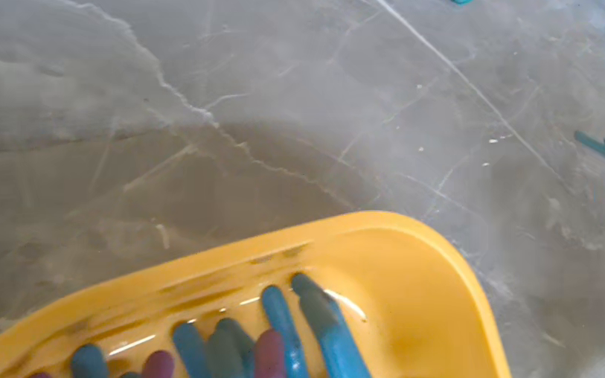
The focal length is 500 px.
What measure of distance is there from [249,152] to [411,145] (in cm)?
8.8

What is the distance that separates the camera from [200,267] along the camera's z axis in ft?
0.46

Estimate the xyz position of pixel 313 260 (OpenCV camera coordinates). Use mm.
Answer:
(7, 27, 211)

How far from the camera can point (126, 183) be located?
0.20 metres

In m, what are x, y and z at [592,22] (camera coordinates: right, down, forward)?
(0.242, -0.131, 0.369)

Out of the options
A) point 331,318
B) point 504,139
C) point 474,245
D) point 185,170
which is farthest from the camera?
point 504,139

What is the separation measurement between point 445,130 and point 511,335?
0.375 feet

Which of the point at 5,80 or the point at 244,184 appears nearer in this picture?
the point at 5,80

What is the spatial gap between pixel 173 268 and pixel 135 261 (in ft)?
0.22

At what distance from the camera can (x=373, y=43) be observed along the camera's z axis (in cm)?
26.6

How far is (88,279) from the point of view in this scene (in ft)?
0.64

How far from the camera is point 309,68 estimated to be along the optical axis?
246 mm

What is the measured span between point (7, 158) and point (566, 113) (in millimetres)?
317

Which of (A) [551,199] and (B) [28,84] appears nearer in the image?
(B) [28,84]

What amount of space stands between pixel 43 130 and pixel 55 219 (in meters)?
0.03

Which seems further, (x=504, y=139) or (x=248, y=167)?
(x=504, y=139)

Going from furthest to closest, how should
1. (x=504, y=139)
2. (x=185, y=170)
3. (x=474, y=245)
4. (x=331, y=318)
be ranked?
(x=504, y=139), (x=474, y=245), (x=185, y=170), (x=331, y=318)

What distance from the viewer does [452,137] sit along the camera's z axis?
0.905 feet

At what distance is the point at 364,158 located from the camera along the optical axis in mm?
248

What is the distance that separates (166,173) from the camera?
21.1 centimetres

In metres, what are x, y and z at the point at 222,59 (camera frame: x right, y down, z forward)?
(-0.032, -0.054, 0.229)

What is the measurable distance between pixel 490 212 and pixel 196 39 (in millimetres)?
177

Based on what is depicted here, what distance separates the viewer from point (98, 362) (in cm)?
18.2
